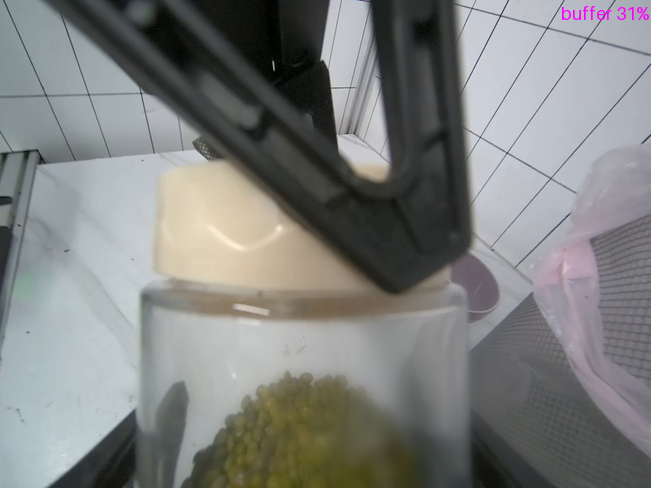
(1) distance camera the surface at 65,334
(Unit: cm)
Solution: approx. 27.5 centimeters
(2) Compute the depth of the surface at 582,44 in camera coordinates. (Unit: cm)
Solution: approx. 42.5 centimeters
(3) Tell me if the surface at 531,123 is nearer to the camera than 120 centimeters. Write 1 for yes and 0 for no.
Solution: 1
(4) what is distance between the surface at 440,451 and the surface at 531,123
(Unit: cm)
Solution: approx. 57.3 centimeters
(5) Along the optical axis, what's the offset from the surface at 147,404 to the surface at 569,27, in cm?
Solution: approx. 36.5 centimeters
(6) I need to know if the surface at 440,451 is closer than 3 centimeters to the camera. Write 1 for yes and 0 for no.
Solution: 0
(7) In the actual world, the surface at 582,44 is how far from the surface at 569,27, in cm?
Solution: approx. 3.0 centimeters
